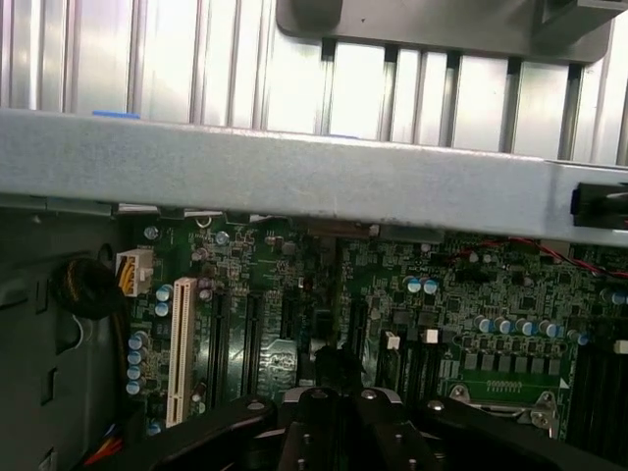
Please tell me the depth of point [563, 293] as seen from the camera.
0.235 m.

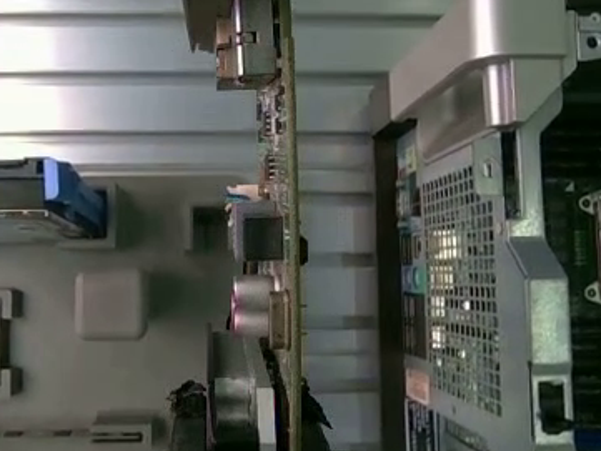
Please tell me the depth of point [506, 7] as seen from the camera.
0.275 m.

